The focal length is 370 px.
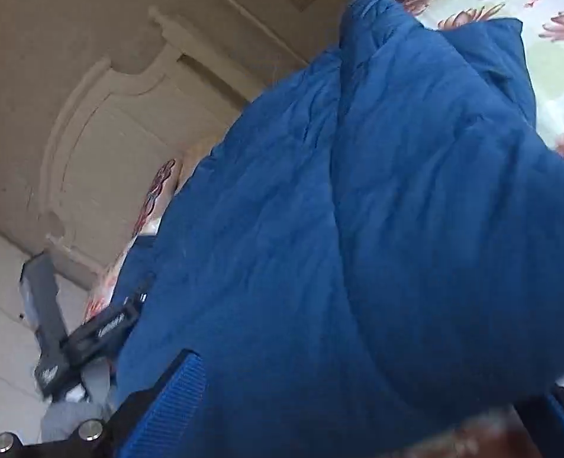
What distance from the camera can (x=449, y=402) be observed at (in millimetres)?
84

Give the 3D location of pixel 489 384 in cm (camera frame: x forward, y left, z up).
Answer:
(7.7, -5.2, -4.0)

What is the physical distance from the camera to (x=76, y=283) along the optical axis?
2.121 m

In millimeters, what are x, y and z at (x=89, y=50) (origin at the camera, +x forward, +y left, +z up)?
(1112, 748, 657)

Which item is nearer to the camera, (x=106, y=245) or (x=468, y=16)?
(x=468, y=16)

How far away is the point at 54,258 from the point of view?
1966mm

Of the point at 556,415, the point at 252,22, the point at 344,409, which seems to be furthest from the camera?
the point at 252,22

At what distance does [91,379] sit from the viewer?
29.1 centimetres

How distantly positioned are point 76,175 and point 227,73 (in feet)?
2.874

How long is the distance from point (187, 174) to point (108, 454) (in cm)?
118.1

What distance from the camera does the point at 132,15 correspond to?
102.2 centimetres

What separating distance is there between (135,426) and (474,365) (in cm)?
8.6

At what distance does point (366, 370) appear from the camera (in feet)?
0.326

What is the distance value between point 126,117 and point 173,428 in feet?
4.587

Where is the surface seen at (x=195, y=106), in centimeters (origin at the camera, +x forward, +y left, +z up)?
(122.7, 31.8, 43.0)

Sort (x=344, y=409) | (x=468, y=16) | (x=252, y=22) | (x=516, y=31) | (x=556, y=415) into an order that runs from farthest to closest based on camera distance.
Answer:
(x=252, y=22), (x=468, y=16), (x=516, y=31), (x=344, y=409), (x=556, y=415)

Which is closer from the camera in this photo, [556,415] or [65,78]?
[556,415]

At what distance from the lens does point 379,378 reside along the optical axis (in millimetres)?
96

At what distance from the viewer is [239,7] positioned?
0.978 m

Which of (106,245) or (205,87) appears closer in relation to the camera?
(205,87)

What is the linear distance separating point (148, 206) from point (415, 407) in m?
1.202

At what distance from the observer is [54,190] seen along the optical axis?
5.083ft

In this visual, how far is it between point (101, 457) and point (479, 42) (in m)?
0.239
